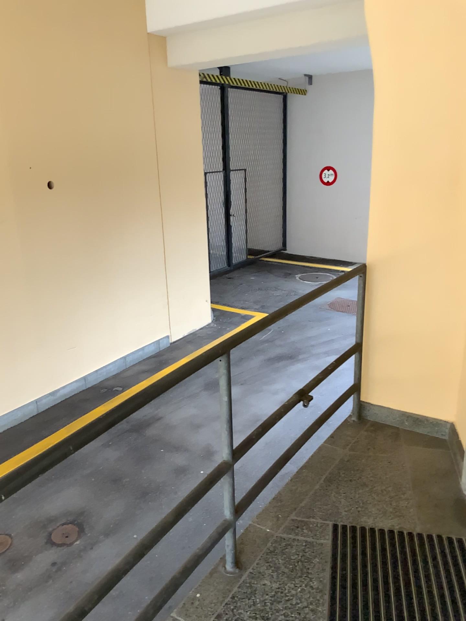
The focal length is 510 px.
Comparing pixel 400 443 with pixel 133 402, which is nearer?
pixel 133 402

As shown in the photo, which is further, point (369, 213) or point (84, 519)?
point (84, 519)

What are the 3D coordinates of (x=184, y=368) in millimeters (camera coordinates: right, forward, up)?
(-151, 1636, -207)

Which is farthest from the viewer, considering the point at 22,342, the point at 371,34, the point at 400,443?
the point at 22,342

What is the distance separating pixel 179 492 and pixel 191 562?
6.76ft

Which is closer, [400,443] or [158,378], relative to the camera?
[158,378]

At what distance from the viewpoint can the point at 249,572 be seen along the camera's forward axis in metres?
1.96

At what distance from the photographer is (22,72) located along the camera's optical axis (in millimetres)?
4496

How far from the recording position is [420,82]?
2.47m

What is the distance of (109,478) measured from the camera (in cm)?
403

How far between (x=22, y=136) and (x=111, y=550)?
11.6 feet

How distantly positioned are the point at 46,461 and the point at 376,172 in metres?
2.20

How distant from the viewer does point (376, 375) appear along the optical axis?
300 cm

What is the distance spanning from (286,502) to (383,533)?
45cm

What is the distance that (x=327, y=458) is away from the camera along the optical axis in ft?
8.82

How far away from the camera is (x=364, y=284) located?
9.40ft

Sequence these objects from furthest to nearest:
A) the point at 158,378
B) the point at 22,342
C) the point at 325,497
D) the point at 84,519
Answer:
the point at 22,342, the point at 84,519, the point at 325,497, the point at 158,378

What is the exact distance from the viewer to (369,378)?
302cm

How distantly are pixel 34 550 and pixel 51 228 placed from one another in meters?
2.91

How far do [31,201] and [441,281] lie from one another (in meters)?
3.73

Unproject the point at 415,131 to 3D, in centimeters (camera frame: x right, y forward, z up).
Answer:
(91, 255, 86)

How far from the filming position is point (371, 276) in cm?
284

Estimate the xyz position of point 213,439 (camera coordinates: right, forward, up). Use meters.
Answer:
(-0.16, 4.55, -1.20)
